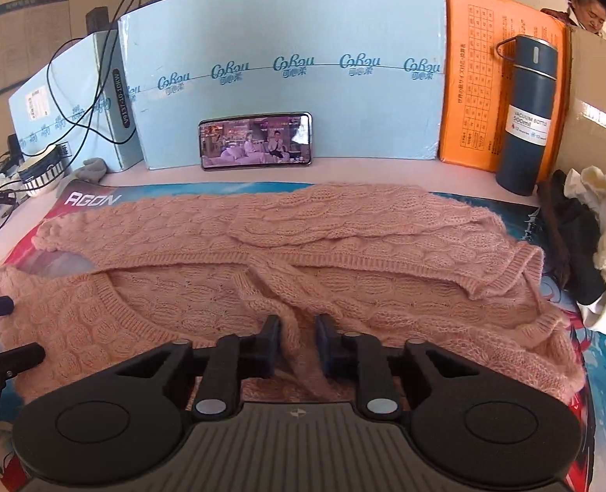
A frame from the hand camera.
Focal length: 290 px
Query: I'd like to know the distance between the printed desk mat at (87, 200) and the point at (536, 252). Use metres.
Result: 0.568 metres
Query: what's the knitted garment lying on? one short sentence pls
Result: It's lying on a colorful printed mat on a pale tabletop.
Query: What distance is the phone at (256, 146) from the camera at? Use metres.
Result: 0.388 metres
Query: What's the camera depth reading for the dark bottle at (528, 118)? Use metres.
Result: 0.265 metres
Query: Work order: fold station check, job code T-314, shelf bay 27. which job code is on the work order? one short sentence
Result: The job code is T-314.
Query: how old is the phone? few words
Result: Can't tell from the photo.
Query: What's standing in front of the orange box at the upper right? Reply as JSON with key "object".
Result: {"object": "dark vacuum bottle"}
